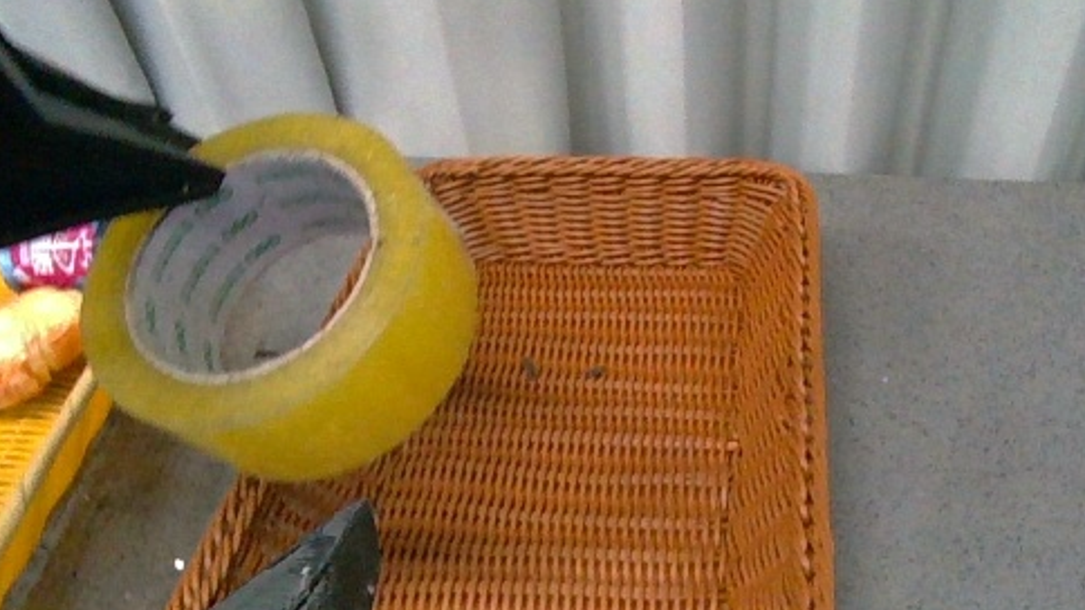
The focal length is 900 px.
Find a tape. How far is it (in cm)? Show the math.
Pixel: (310, 411)
Edge pixels: (157, 425), (421, 182)
Span in the image = sqrt((421 - 157)^2 + (425 - 182)^2) = 359 px
Real span ≈ 10.4 cm
Depth = focal length * real span / span in the image = 900 * 10.4 / 359 = 26.1 cm
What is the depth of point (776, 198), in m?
0.518
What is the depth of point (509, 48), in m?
0.602
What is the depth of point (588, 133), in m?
0.679
